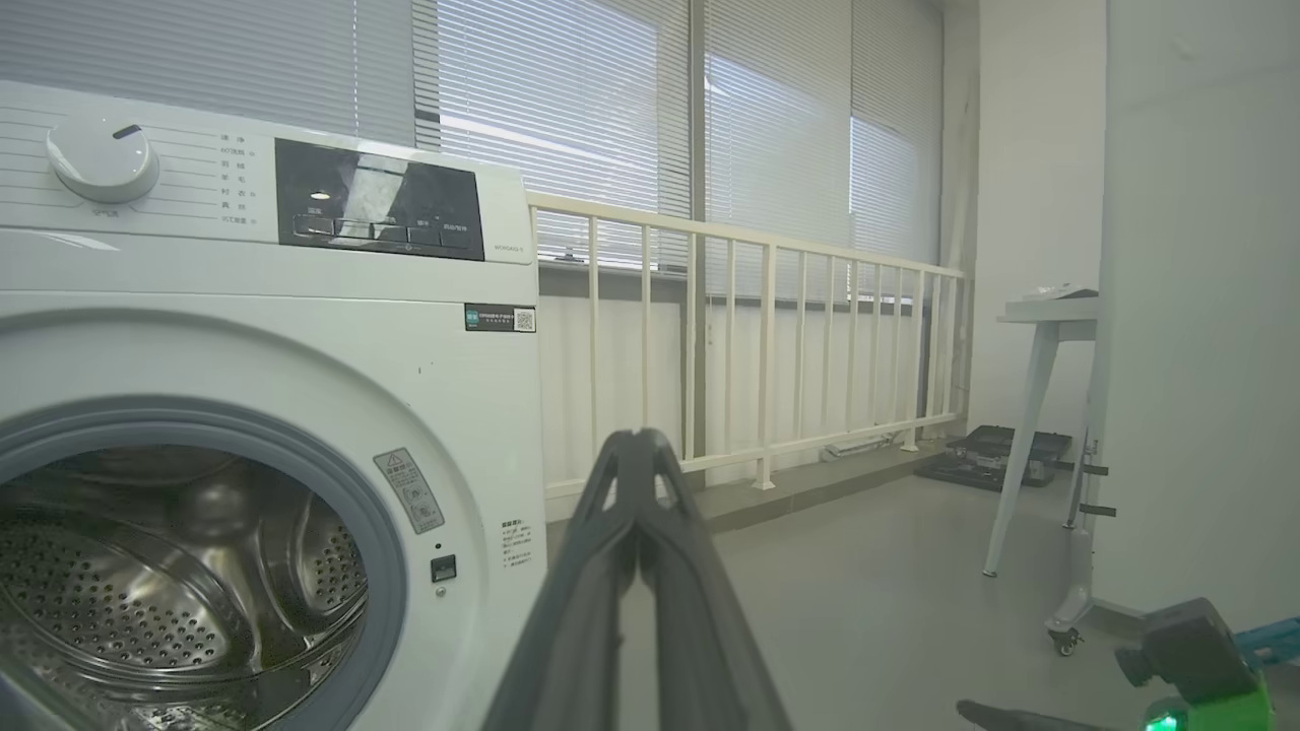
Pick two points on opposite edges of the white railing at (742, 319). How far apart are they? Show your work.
True size ≈ 78.6 cm
Endpoints: (716, 467), (758, 231)
Size in pixels = sqrt((758 - 716)^2 + (467 - 231)^2) = 240 px
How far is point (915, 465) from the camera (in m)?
2.02
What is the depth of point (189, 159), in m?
0.33
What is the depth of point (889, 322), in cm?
213.4
